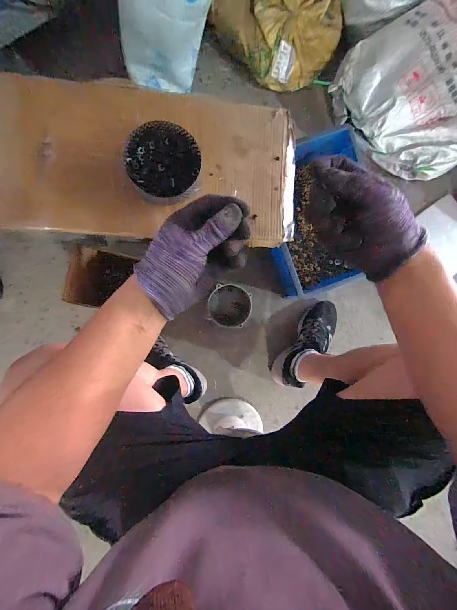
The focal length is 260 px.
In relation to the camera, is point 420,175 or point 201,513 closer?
point 201,513

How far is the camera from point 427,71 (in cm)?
69.0

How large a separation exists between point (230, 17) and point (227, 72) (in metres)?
0.124

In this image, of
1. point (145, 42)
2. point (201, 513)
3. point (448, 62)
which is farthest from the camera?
point (448, 62)

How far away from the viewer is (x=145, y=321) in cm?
28.4

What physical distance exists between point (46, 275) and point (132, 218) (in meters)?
0.401

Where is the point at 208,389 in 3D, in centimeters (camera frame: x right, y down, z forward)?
(-6.3, 26.2, 81.6)

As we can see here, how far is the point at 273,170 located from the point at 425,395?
467 millimetres

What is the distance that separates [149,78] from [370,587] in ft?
3.152

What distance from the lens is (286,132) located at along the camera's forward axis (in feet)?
1.771

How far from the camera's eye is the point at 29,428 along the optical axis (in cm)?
25.0

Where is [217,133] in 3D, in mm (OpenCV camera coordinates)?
(-21, -337, 516)

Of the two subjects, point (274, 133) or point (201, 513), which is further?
point (274, 133)

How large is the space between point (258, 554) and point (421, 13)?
3.811 feet

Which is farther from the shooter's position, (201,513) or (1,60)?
(1,60)

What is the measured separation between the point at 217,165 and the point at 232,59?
1.855 ft

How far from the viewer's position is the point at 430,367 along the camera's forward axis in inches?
12.11

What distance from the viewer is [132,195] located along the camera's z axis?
546mm

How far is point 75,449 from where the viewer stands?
0.269m

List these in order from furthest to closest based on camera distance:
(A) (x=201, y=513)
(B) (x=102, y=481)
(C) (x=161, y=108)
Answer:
(C) (x=161, y=108)
(B) (x=102, y=481)
(A) (x=201, y=513)

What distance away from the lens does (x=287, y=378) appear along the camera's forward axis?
2.449 feet

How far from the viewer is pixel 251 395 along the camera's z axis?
818mm

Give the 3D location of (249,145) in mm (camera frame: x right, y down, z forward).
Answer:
(42, -322, 531)
